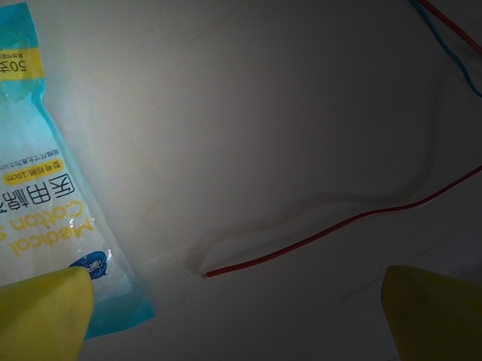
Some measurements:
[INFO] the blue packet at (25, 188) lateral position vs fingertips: left: 10 centimeters
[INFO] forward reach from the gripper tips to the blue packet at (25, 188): 6 centimeters
